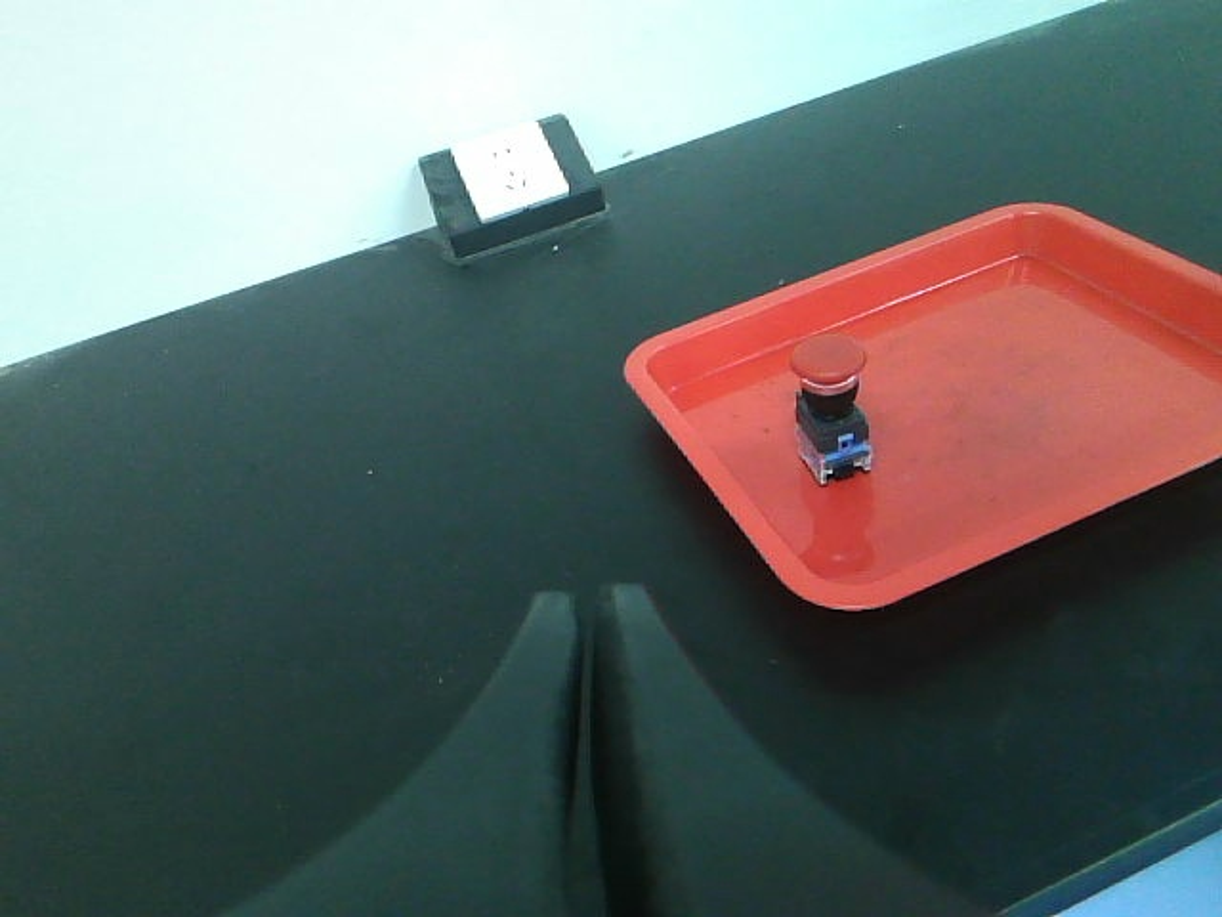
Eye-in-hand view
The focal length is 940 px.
How far into the scene is the tray @ (1041, 381), counting from the camera?
I'd say 21.7 inches.
Give me the width of the red cap @ (829, 362), please.
About 1.4 inches across.
Along the viewing direction, how far away is the red cap @ (829, 362)?
Roughly 18.9 inches.
